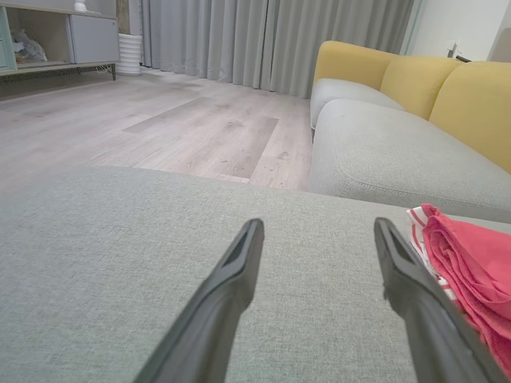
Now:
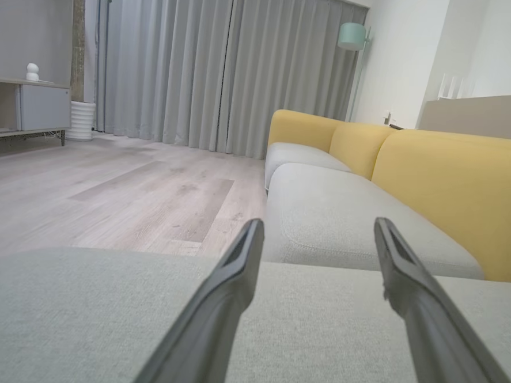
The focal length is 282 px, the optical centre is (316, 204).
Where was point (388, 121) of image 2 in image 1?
[453, 53]
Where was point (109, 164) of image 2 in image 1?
[158, 99]
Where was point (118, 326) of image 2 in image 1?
[177, 247]
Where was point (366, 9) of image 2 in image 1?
out of view
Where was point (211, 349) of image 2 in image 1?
on the gripper
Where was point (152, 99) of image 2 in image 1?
[196, 32]
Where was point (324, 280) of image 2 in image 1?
[394, 217]
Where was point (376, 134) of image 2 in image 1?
[438, 68]
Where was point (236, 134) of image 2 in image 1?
[280, 70]
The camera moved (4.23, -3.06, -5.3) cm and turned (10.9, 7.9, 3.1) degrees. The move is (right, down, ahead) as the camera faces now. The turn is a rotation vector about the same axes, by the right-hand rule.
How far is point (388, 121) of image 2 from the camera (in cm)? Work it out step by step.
In image 1: (453, 53)
Lens distortion: small
With the camera's turn undone = (453, 53) rotated by (-10.9, -7.9, -3.1) degrees = (394, 117)
Disparity in x = 394 - 388 = 6 px, too small to triangulate
Estimated depth: about 236.1 cm
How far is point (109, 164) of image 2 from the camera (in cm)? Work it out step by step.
In image 1: (158, 99)
Lens distortion: small
With the camera's turn undone = (158, 99) rotated by (-10.9, -7.9, -3.1) degrees = (108, 160)
Disparity in y = 160 - 164 = -4 px, too small to triangulate
Estimated depth: about 208.7 cm
